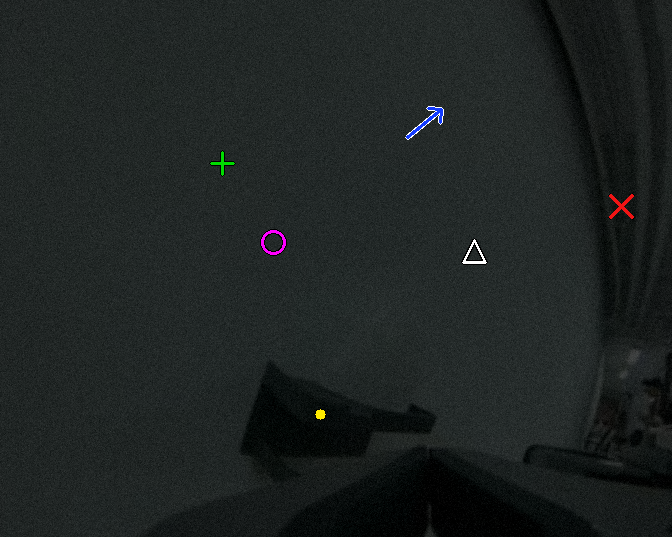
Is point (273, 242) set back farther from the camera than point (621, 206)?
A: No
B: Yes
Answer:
A: No
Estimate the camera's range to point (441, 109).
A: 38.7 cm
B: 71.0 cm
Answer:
A: 38.7 cm
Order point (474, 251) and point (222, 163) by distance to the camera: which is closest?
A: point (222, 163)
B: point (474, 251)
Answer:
A: point (222, 163)
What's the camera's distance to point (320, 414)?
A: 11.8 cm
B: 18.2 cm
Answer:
B: 18.2 cm
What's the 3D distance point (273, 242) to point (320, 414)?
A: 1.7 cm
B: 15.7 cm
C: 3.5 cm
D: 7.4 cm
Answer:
B: 15.7 cm
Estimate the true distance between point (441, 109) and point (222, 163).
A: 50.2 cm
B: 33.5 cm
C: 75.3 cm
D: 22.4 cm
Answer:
B: 33.5 cm
